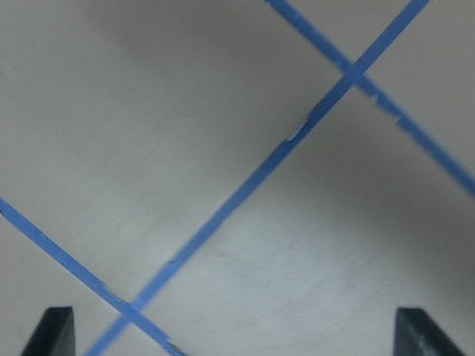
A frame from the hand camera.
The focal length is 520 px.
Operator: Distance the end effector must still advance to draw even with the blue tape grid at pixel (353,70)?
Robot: 243 millimeters
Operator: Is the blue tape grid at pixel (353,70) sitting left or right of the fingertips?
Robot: Right
